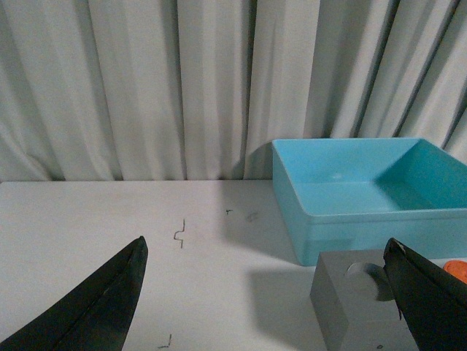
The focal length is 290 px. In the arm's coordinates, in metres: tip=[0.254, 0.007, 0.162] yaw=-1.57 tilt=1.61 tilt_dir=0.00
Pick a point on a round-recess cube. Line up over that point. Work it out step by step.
Round-recess cube: at (357, 304)
Spot straight below the gripper: below the picture
Gap right in the picture ≈ 0.119 m
Gap up in the picture ≈ 0.111 m
Picture right, in the arm's axes = (cos(yaw), sin(yaw)) = (cos(-1.57), sin(-1.57)) = (0.001, -1.000)
Picture up, in the arm's axes = (-sin(yaw), cos(yaw)) = (1.000, 0.001)
Move = gap right × picture right + gap up × picture up = 0.119 × (0.001, -1.000) + 0.111 × (1.000, 0.001) = (0.111, -0.119) m
New position = tip + move = (0.254, 0.007) + (0.111, -0.119) = (0.365, -0.112) m
Distance to move = √(0.111² + (-0.119)²) = 0.163 m
Lined up before the move (within 0.02 m)? 0.163 ≥ 0.02, so no
